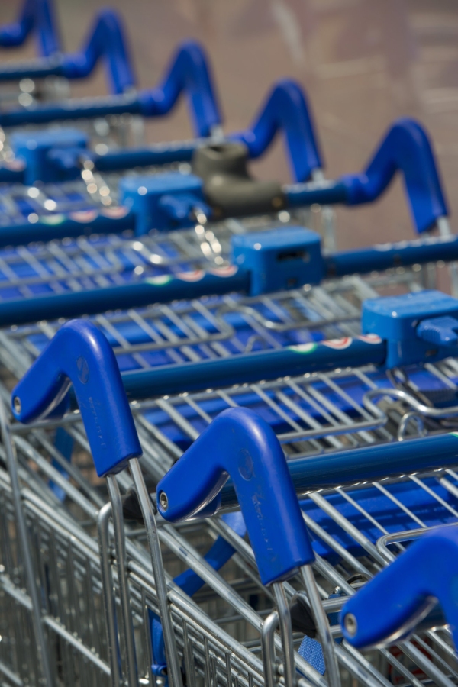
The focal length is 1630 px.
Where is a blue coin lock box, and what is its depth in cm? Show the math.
Location: (279, 258)
Edges: (232, 257), (323, 260)
Apparent span = sqrt((323 - 232)**2 + (260 - 257)**2) = 91 px
Physical span ~ 10.9 cm
Depth = focal length * physical span / apparent span = 1630 * 10.9 / 91 = 195.2 cm
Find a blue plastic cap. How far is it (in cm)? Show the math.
Location: (89, 388)
Edges: (49, 341), (126, 463)
Apparent span = sqrt((126 - 49)**2 + (463 - 341)**2) = 144 px
Physical span ~ 12.8 cm
Depth = focal length * physical span / apparent span = 1630 * 12.8 / 144 = 144.9 cm
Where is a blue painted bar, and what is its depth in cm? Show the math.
Location: (255, 366)
Edges: (124, 387), (385, 346)
Apparent span = sqrt((385 - 124)**2 + (387 - 346)**2) = 264 px
Physical span ~ 26.2 cm
Depth = focal length * physical span / apparent span = 1630 * 26.2 / 264 = 161.8 cm
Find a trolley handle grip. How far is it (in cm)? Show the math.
Location: (252, 487)
Edges: (200, 437), (304, 563)
Apparent span = sqrt((304 - 200)**2 + (563 - 437)**2) = 163 px
Physical span ~ 13.1 cm
Depth = focal length * physical span / apparent span = 1630 * 13.1 / 163 = 131.0 cm
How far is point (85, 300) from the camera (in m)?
1.789
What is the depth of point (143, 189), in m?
2.211
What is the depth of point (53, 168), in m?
2.560
